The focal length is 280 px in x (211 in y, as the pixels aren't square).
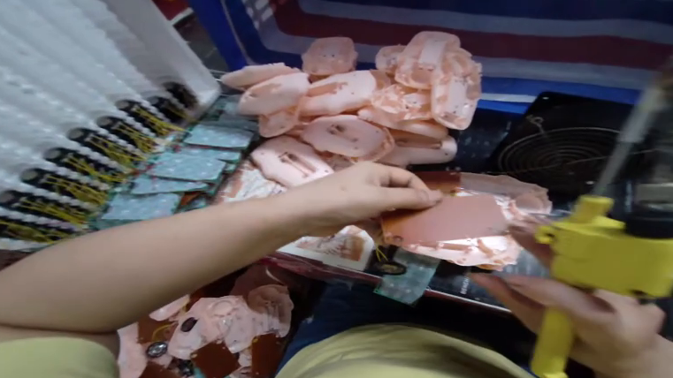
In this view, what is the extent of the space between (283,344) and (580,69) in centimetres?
71.1

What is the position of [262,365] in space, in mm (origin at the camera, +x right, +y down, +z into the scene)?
(-121, 382, 422)

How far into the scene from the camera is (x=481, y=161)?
34.9 centimetres

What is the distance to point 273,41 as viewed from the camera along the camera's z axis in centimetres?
50.1

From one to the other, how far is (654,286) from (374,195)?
0.447ft

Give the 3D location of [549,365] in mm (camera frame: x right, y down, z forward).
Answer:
(127, 138, 139)

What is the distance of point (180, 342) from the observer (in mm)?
428

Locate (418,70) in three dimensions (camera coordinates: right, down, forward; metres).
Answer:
(0.102, -0.186, 0.363)

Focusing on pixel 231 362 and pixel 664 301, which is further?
pixel 231 362

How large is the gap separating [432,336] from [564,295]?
24.9 centimetres

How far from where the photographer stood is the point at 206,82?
433 mm

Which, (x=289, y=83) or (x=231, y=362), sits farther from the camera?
(x=231, y=362)

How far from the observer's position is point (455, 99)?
327 millimetres

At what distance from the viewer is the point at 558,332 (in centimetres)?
13.3

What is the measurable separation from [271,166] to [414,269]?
0.234 meters

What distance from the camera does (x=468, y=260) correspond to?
244 mm

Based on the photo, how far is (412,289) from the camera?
0.260 meters

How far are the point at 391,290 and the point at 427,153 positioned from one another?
21.4 centimetres

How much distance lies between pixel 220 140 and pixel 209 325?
0.372m

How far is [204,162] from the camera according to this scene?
1.130ft
